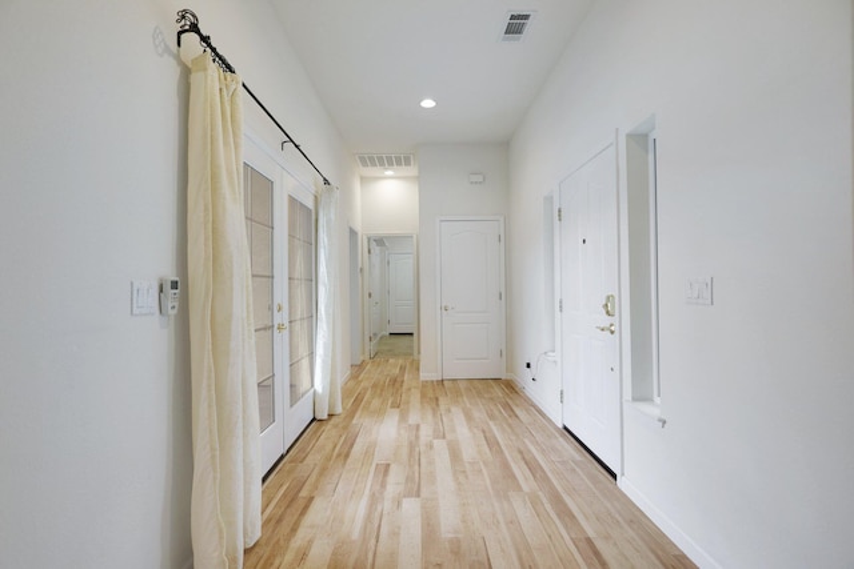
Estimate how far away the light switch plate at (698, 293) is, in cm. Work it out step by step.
Endpoints: (700, 278), (700, 305)
Physical size ≈ 10.9 cm
Apparent size = 305 − 278 = 27 px
Focal length ≈ 410 px
Depth = focal length × physical size / apparent size = 410 × 10.9 / 27 = 165.5 cm
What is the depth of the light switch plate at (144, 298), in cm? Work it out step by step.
Endpoints: (144, 280), (144, 315)
Physical size ≈ 11.9 cm
Apparent size = 315 − 280 = 35 px
Depth = focal length × physical size / apparent size = 410 × 11.9 / 35 = 139.4 cm
